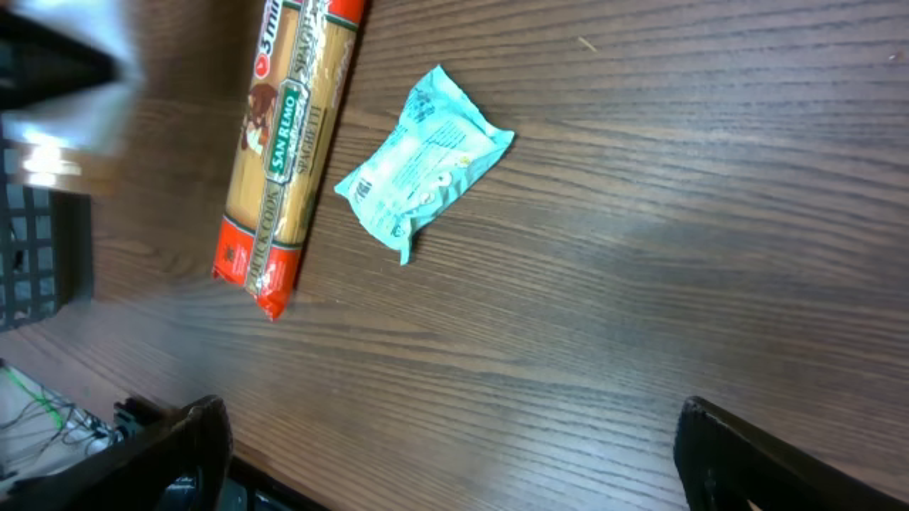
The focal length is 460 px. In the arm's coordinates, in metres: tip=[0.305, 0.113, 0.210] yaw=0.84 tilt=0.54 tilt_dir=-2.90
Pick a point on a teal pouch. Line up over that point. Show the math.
Teal pouch: at (443, 146)
Spot straight below the gripper: (606, 265)
Error right in the image: about -0.102 m
Error up in the image: about 0.075 m
Image right, in the arm's axes = (cos(yaw), sin(yaw)) = (cos(0.84), sin(0.84)) = (0.667, 0.745)
Image up, in the arm's axes = (-sin(yaw), cos(yaw)) = (-0.745, 0.667)
Move = error right * image right + error up * image up = -0.102 * (0.667, 0.745) + 0.075 * (-0.745, 0.667) = (-0.124, -0.026) m
New position = tip + move = (0.305, 0.113) + (-0.124, -0.026) = (0.181, 0.087) m
Distance to move = sqrt((-0.124)^2 + (-0.026)^2) = 0.127 m
Lined up before moving (within 0.02 m)? 0.127 >= 0.02, so no
